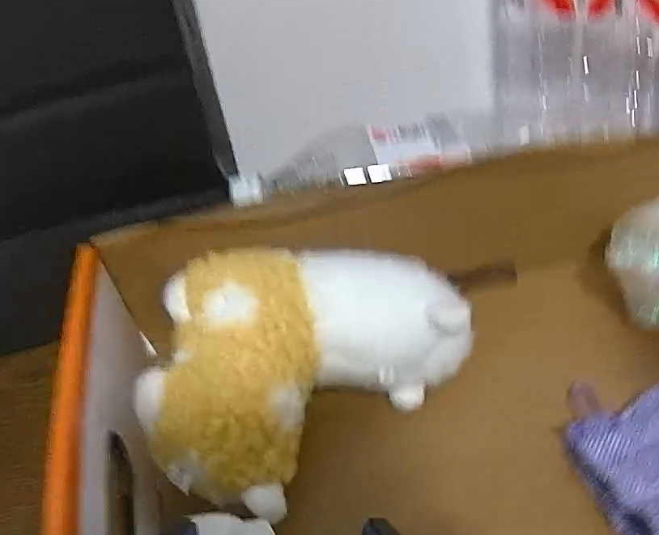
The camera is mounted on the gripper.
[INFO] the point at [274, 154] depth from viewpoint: 0.40 m
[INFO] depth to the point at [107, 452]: 0.18 m
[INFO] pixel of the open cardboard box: [446, 195]
